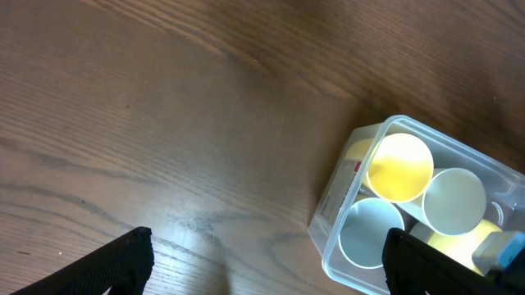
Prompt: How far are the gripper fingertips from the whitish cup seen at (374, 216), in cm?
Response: 25.0 cm

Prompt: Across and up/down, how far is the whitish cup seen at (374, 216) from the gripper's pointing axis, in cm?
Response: 12.6 cm right / 13.4 cm down

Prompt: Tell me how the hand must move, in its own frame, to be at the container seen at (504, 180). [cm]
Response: 30.8 cm right / 11.6 cm down / 21.7 cm forward

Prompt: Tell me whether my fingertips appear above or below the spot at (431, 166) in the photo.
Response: below

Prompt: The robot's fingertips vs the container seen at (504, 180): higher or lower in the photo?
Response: lower

